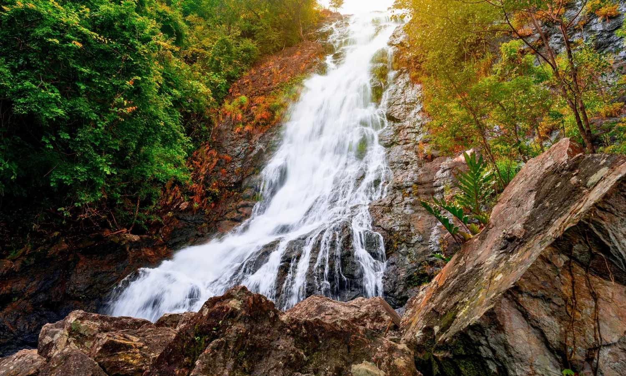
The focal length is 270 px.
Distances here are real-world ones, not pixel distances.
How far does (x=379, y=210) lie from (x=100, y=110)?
8.31 metres

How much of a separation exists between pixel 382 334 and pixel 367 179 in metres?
7.53

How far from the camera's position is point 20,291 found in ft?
23.2

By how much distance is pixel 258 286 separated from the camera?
7203 millimetres

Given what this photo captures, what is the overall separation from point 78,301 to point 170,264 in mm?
2345

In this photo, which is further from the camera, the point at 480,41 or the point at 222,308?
the point at 480,41

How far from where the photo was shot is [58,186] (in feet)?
27.1

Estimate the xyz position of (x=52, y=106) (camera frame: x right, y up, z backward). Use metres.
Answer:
(-5.69, 1.77, -5.93)

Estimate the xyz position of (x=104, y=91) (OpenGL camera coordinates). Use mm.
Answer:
(-5599, 2595, -7301)

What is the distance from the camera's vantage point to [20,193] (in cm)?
747

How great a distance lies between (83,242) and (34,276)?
4.48ft

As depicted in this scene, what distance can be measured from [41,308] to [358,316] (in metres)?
8.67

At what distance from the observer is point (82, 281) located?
307 inches

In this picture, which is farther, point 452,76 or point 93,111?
point 93,111

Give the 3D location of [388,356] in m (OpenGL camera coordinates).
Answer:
(0.59, -1.31, -2.11)

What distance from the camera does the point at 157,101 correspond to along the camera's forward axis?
8836mm

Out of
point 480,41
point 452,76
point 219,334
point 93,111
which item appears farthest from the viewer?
point 480,41

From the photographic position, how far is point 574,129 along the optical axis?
5.83 m

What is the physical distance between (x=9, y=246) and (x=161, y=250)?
12.3 ft

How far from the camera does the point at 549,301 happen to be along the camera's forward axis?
66.6 inches

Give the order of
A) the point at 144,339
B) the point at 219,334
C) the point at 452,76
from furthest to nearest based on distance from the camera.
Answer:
the point at 452,76 → the point at 144,339 → the point at 219,334

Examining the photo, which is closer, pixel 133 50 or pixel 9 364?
pixel 9 364

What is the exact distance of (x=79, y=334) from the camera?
3121mm
